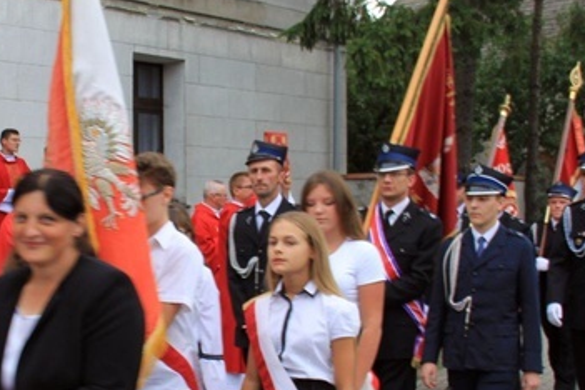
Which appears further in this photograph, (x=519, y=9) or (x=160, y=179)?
(x=519, y=9)

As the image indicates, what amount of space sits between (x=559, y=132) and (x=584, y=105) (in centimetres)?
82

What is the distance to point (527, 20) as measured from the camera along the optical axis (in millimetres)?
17417

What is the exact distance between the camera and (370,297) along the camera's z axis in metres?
5.00

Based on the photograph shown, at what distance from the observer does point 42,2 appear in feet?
42.3

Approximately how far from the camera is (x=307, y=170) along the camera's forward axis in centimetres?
1774

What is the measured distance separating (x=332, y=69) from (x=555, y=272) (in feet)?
32.9

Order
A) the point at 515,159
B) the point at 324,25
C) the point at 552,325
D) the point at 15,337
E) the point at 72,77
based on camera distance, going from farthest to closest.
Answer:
the point at 515,159, the point at 324,25, the point at 552,325, the point at 72,77, the point at 15,337

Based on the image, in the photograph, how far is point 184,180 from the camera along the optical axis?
49.4ft

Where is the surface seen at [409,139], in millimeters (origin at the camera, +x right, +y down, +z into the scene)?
(787, -375, 7424)

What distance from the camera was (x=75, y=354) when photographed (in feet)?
9.34

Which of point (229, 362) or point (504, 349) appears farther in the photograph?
point (229, 362)

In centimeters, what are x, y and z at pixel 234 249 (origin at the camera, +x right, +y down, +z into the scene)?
(-38, 35, 693)

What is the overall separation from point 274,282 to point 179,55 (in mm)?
11110

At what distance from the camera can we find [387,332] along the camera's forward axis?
6.25 metres

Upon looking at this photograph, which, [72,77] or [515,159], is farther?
[515,159]

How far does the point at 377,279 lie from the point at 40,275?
2.34 metres

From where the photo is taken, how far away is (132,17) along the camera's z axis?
14.2m

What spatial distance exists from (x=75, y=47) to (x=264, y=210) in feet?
10.4

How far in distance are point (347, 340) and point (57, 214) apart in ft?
4.99

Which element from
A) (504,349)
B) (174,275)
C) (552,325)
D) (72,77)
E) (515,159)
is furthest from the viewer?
(515,159)

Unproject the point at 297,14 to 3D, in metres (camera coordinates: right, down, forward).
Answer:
(0.06, -2.92, 17.61)

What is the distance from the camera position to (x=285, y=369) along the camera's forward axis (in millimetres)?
4062
